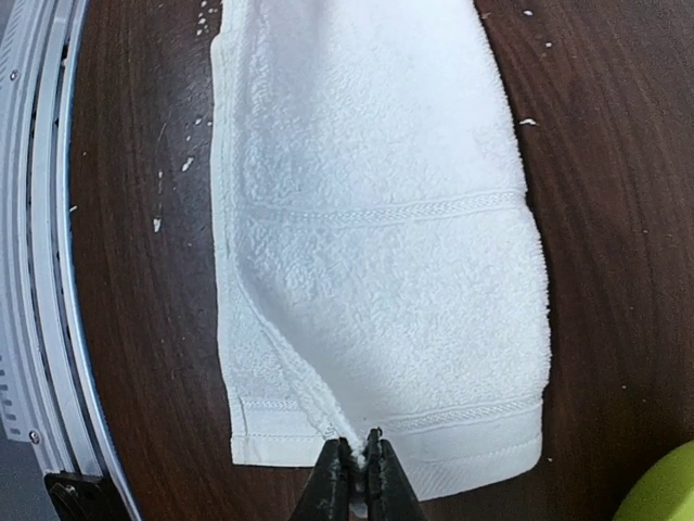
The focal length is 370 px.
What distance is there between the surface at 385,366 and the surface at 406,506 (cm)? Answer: ~7.7 centimeters.
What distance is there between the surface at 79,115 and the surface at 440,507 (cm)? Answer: ~29.5 centimeters.
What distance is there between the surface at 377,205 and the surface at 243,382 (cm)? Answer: ~9.2 centimeters.
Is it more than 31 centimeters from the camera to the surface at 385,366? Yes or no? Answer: No.
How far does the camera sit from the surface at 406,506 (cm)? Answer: ~6.0 centimeters.
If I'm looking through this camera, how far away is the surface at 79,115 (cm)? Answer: ~17.5 centimeters.
